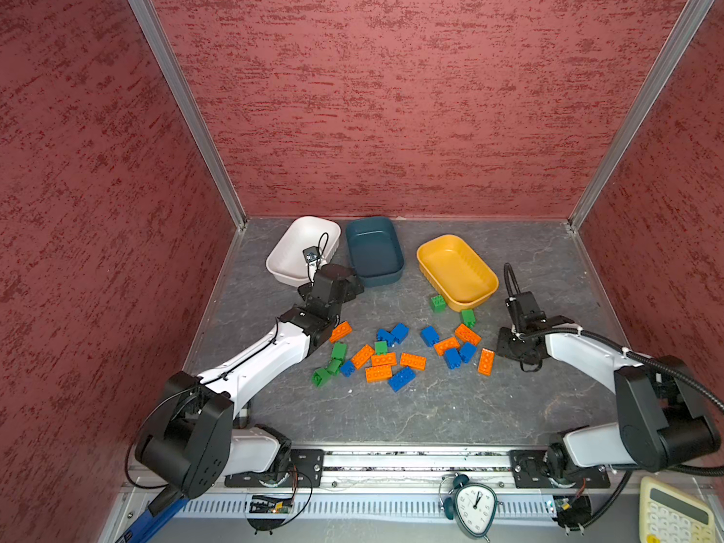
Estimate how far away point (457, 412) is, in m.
0.838
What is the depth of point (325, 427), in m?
0.818
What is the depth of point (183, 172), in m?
0.953
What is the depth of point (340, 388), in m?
0.873
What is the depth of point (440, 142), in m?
1.025
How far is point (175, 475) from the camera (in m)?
0.418
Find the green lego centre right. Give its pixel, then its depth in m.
(468, 315), 0.969 m
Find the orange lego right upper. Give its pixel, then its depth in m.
(462, 331), 0.955 m
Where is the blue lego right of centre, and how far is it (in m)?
(430, 334), 0.971 m
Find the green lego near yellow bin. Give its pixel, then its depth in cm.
(439, 304), 98.5 cm
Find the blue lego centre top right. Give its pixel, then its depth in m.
(399, 332), 0.945 m
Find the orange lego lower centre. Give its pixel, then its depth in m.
(373, 375), 0.880 m
